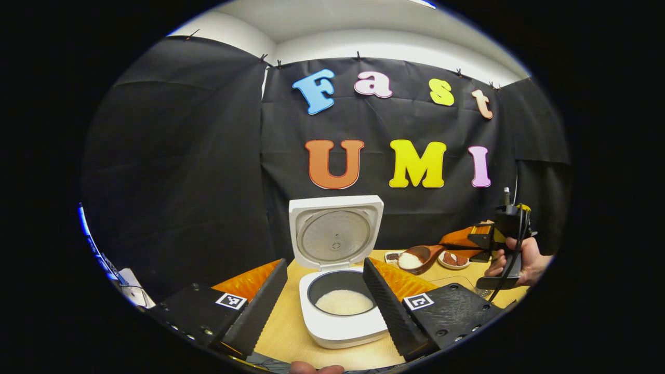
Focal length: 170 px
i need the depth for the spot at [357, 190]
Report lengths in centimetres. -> 84.7 cm
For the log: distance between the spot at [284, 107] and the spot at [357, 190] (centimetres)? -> 67.9 cm
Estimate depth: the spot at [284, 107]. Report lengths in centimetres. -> 82.4 cm
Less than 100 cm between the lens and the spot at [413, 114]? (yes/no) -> yes
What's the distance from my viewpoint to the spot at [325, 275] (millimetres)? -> 406 mm
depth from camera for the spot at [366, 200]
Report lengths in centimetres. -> 37.8 cm
